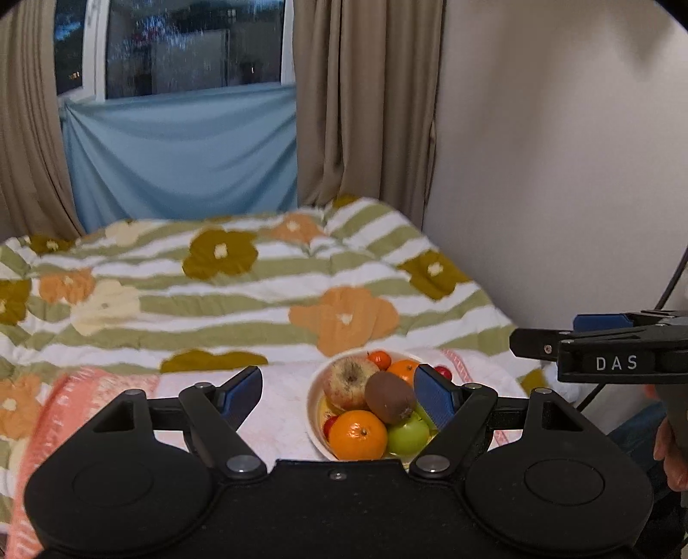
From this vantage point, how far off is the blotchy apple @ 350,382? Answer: approx. 36.4 centimetres
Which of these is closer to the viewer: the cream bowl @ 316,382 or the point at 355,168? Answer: the cream bowl @ 316,382
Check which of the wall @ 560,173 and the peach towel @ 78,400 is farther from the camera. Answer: the wall
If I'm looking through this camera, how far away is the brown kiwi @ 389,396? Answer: approx. 31.8 centimetres
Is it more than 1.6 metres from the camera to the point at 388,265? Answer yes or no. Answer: no
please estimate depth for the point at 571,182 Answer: approx. 70.8 centimetres
